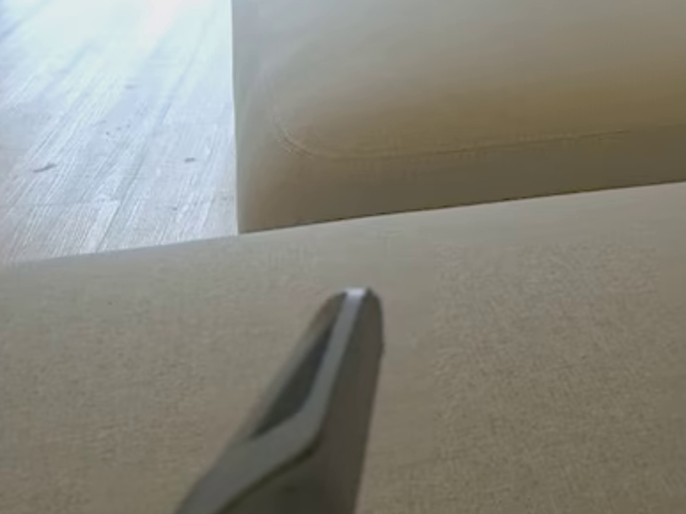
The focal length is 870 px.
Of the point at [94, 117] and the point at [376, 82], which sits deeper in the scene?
point at [94, 117]
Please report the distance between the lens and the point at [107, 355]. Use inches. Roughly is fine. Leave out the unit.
15
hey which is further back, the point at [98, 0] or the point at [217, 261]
point at [98, 0]
